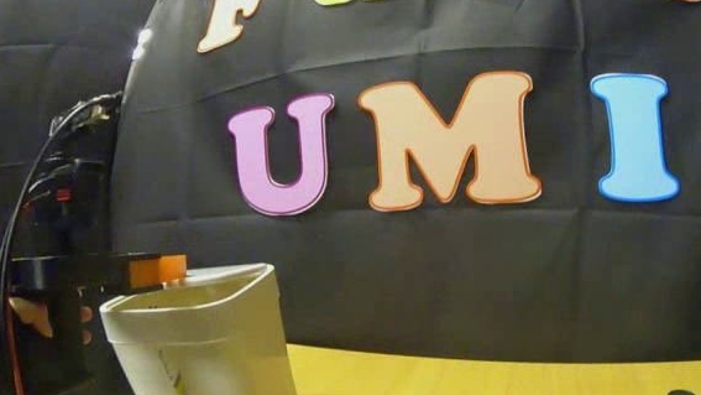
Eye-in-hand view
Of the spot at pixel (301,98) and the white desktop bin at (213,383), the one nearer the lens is the white desktop bin at (213,383).
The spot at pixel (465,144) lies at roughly 29.7 inches from the camera.
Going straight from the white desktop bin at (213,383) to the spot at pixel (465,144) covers 24.5 inches.
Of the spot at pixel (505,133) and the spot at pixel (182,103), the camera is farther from the spot at pixel (182,103).
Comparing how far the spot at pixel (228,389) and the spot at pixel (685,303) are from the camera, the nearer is the spot at pixel (228,389).
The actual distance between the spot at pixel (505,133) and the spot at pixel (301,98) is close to 17.8 inches.
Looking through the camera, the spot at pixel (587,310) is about 25.0 inches away.
